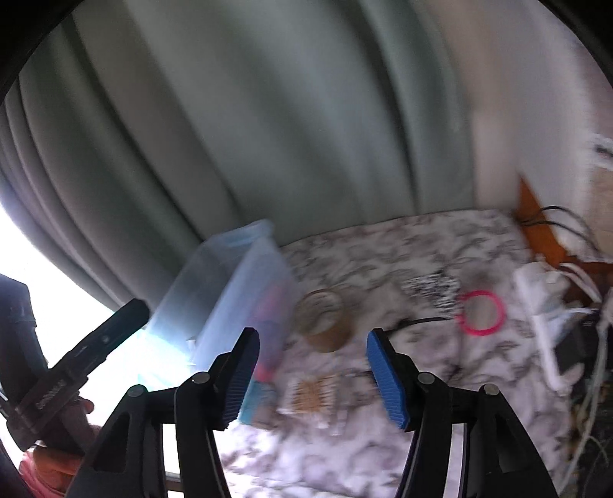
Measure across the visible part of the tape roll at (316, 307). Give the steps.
Real span: about 9.9 cm
Edges: (313, 291), (333, 351)
Span in the image = sqrt((333 - 313)^2 + (351 - 291)^2) = 63 px
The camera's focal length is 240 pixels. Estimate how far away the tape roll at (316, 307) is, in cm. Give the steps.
Depth = focal length * real span / span in the image = 240 * 9.9 / 63 = 37.7 cm
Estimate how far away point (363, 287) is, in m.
0.399
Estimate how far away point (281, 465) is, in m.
0.238
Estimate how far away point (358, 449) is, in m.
0.220
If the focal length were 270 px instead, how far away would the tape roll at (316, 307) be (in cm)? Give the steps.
Depth = focal length * real span / span in the image = 270 * 9.9 / 63 = 42.4 cm
